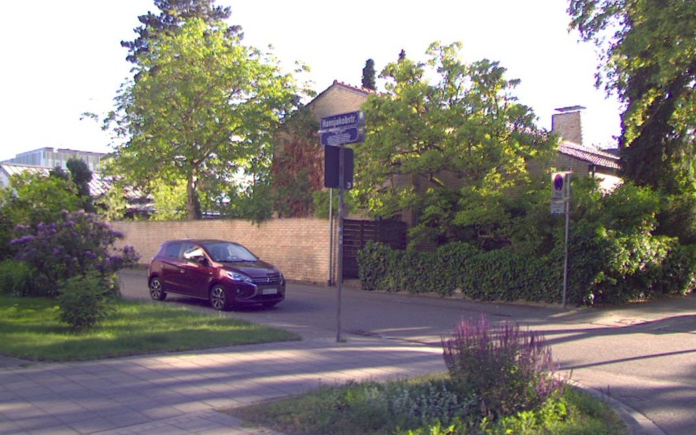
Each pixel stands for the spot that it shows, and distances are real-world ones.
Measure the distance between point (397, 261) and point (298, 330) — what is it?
8.93m

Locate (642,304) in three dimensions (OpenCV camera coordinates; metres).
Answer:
(6.96, 2.02, 16.53)

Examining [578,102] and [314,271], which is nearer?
[314,271]

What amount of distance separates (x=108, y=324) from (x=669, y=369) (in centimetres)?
757

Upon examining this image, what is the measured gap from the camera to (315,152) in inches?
1063

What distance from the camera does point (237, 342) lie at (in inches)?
341

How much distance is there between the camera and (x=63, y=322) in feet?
27.8

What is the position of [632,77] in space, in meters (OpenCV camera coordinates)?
(7.94, -3.79, 19.74)

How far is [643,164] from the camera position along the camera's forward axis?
75.1 ft

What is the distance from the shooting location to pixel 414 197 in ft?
63.0

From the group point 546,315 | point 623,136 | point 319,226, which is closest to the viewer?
point 546,315

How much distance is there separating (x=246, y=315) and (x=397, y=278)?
7.36 m

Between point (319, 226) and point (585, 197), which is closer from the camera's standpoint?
point (585, 197)

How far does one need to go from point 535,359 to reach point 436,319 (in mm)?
4281

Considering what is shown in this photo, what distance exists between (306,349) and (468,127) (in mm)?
9178

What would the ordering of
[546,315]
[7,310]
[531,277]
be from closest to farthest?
[7,310], [546,315], [531,277]

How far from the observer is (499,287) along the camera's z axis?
673 inches

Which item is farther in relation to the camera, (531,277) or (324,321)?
(531,277)

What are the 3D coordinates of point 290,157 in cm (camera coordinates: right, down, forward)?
(-212, -208, 2368)

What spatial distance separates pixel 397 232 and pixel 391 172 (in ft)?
9.19

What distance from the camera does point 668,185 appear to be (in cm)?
2239

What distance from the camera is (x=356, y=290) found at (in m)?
19.6

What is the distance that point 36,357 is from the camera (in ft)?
22.6
